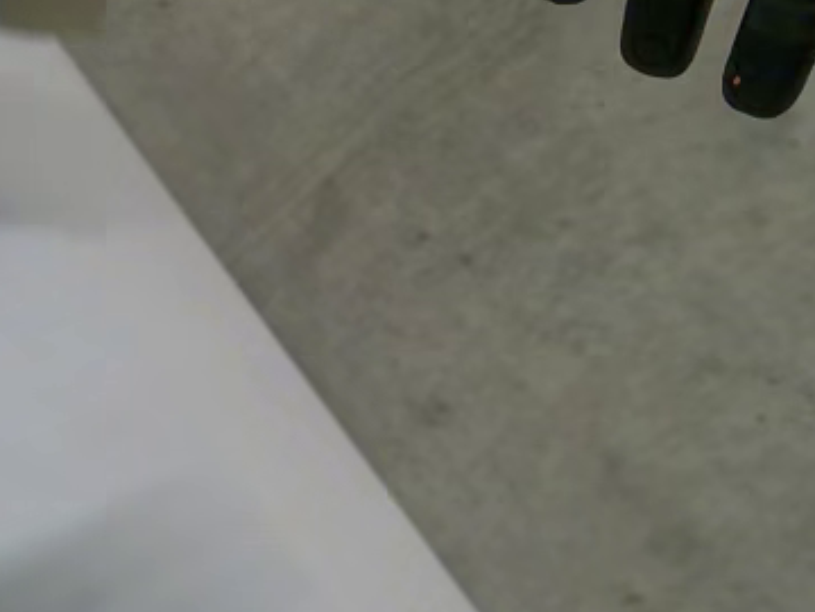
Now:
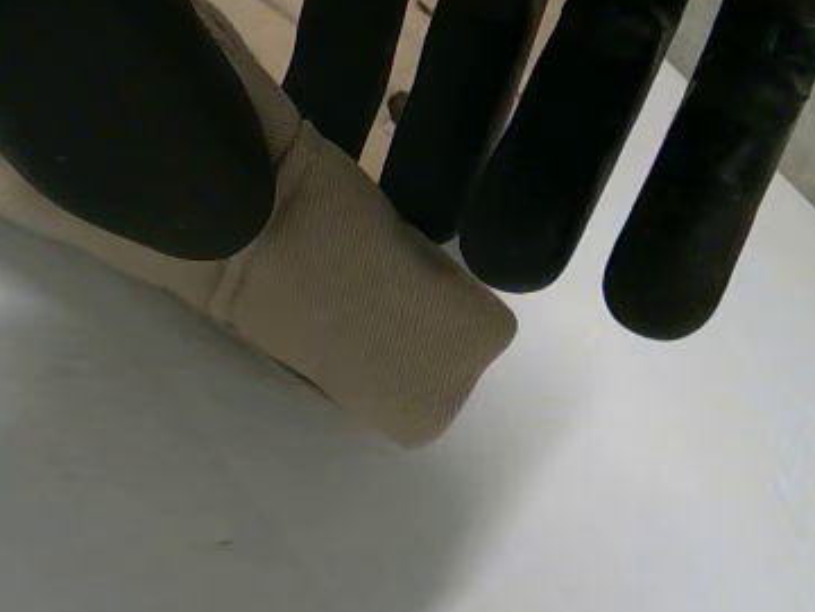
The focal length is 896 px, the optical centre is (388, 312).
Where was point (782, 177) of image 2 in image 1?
[420, 538]
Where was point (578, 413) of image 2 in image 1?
out of view
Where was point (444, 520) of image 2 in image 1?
out of view
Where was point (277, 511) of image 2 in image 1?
out of view
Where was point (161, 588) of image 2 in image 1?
out of view
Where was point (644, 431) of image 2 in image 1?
out of view
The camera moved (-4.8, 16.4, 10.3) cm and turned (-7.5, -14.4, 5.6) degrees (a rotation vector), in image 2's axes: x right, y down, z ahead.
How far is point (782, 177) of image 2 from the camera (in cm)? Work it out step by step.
Same point in image 1: (420, 538)
Lens distortion: small
Without the rotation = (420, 538) rotated by (7.5, 14.4, -5.6) degrees = (666, 408)
Parallax in y = 408 - 177 = 231 px
Pixels from centre = 408 - 312 = 96 px
Depth = (focal length · move down - pixels from centre · move ahead) / parallax = (896 · 16.4 - 96 · 10.3) / 231 = (14694.4 - 988.8) / 231 = 13705.6 / 231 = 59.3 cm
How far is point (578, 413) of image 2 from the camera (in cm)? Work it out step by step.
Same point in image 1: out of view, so can't triangulate
Depth ≈ 23.3 cm
